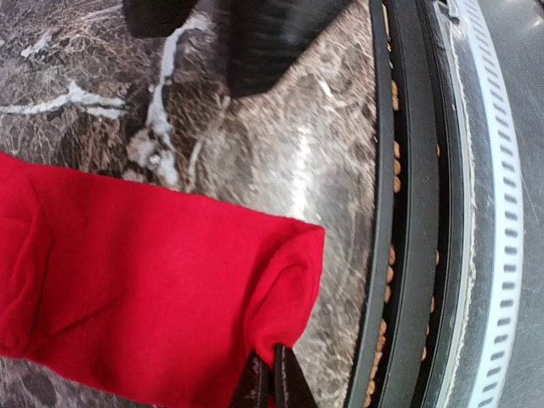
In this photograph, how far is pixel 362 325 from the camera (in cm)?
11.1

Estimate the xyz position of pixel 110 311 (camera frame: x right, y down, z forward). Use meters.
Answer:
(-0.053, 0.037, 0.086)

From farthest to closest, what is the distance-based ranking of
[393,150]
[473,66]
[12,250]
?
[473,66]
[393,150]
[12,250]

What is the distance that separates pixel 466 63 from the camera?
0.15 meters

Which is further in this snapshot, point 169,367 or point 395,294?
point 395,294

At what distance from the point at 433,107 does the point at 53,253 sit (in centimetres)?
19.0

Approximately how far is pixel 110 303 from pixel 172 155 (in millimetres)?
58

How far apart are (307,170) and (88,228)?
85 millimetres

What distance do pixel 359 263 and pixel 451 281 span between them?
0.06 m

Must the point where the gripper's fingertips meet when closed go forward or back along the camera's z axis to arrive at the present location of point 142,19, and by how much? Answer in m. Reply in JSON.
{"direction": "back", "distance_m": 0.027}

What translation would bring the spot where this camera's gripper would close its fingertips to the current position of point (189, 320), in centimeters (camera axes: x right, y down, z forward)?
(-2.8, -1.3, 0.1)

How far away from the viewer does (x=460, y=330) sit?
0.12m

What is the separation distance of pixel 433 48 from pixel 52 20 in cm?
22.3

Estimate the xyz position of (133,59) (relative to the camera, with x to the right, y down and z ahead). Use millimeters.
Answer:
(-57, -63, 107)

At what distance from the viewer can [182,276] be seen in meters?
0.09

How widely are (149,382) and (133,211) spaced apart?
61 mm

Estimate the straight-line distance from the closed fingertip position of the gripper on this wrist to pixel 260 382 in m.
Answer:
0.02

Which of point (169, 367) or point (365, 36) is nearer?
point (169, 367)

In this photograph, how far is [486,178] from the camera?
13.5 centimetres

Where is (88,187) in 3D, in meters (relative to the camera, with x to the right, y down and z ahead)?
(-0.063, -0.006, 0.092)

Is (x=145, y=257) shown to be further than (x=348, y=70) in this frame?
No

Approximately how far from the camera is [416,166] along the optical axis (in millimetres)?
128

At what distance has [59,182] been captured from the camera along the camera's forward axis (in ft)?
0.29

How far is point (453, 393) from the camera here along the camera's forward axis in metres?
0.11

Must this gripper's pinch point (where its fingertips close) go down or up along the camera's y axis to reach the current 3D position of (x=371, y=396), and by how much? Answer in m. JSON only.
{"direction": "down", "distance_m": 0.040}

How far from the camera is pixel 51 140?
9.5cm

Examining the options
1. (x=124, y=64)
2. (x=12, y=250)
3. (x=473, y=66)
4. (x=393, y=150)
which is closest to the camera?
(x=12, y=250)
